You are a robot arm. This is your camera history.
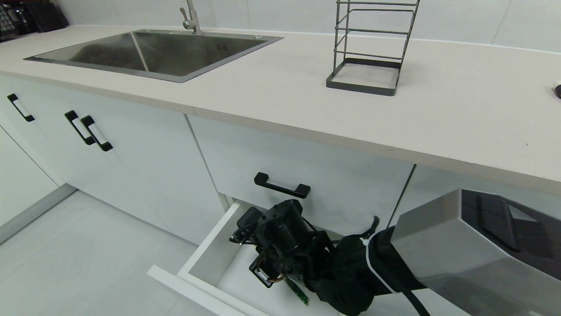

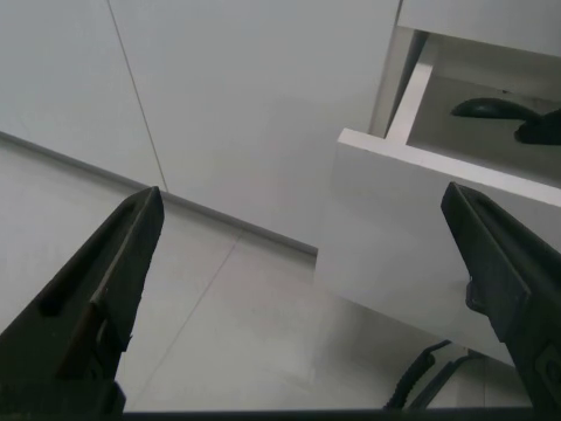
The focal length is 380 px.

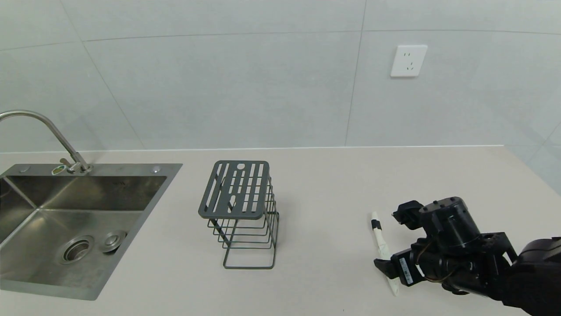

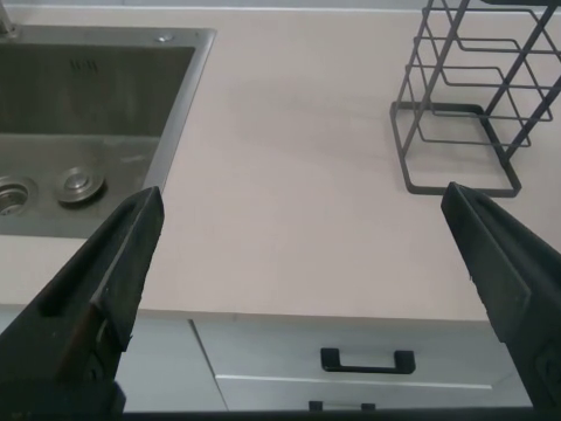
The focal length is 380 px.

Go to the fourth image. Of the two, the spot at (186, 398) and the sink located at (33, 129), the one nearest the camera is the spot at (186, 398).
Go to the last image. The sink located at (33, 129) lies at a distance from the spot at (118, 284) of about 30.6 inches.
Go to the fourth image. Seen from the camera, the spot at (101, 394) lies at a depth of 2.4 inches.
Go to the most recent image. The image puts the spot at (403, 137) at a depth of 17.8 inches.
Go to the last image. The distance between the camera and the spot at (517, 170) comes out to 16.8 inches.
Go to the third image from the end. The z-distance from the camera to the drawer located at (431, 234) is 11.8 inches.
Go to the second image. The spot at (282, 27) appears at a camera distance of 18.0 inches.
